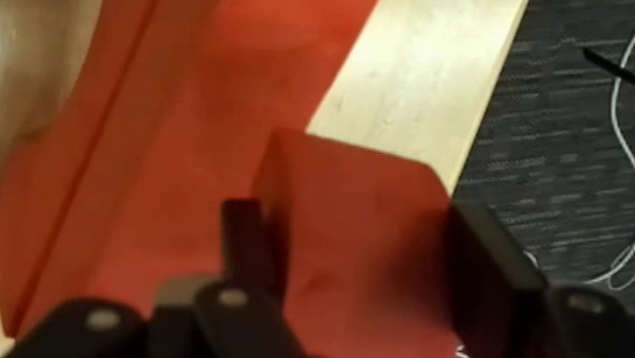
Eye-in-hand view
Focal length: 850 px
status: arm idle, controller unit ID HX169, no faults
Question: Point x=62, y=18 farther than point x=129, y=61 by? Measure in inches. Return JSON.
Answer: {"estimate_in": 2.5}

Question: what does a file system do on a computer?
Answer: It organizes how files are stored, named and found on a storage device.

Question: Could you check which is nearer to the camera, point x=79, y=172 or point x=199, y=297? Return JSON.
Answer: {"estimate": "point x=199, y=297"}

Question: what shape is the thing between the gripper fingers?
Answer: It's roughly box-shaped, with flat faces and slightly rounded edges.

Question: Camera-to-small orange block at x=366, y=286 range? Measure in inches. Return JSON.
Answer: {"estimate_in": 6.3}

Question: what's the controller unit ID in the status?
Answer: HX169

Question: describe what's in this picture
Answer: A close, slightly blurry view of black gripper fingers around a reddish object, with a larger red surface, pale wood, and a dark woven-looking surface with a thin light cable on the right.

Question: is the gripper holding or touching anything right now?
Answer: Yes, it seems to have a red block-like object between its black fingers.

